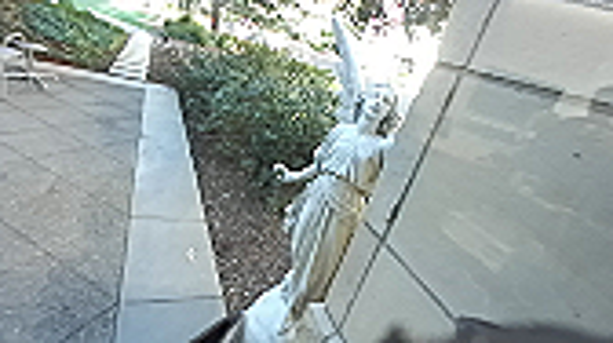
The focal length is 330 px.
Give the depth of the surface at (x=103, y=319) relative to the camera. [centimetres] 138.1 cm.
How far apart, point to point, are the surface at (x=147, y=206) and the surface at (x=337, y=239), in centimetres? 137.8 cm.
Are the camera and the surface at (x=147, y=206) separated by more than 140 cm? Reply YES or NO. YES.
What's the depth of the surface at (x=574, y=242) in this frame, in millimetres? 433 mm.
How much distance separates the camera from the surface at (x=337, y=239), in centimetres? 122.0 cm.
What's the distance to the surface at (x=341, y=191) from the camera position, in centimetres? 115.5 cm.
